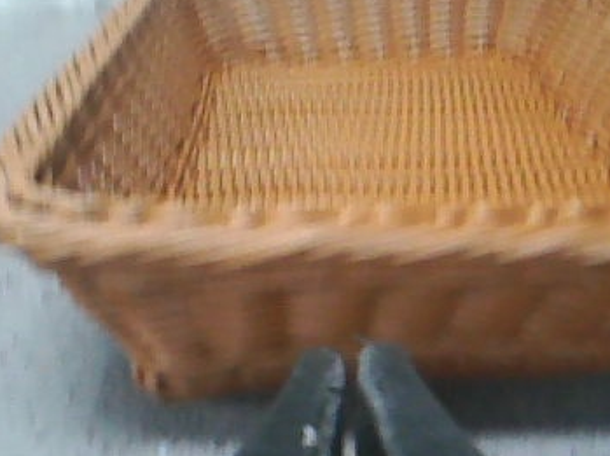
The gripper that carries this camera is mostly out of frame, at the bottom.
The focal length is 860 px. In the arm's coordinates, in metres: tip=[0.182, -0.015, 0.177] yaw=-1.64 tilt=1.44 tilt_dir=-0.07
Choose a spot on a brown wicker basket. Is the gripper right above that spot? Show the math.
Brown wicker basket: pixel (488, 159)
Spot straight below the gripper: below the picture
Offset right in the picture ≈ 0.067 m
Offset up in the picture ≈ 0.245 m
Picture right, in the arm's axes = (cos(yaw), sin(yaw)) = (cos(-1.64), sin(-1.64)) = (-0.069, -0.998)
Picture up, in the arm's axes = (-sin(yaw), cos(yaw)) = (0.998, -0.069)
Move = offset right × picture right + offset up × picture up = 0.067 × (-0.069, -0.998) + 0.245 × (0.998, -0.069) = (0.240, -0.084) m
Target = tip + move = (0.182, -0.015) + (0.240, -0.084) = (0.422, -0.099) m
Length of the move = √(0.240² + (-0.084)²) = 0.254 m
Lined up (within 0.02 m)? 0.254 ≥ 0.02, so no
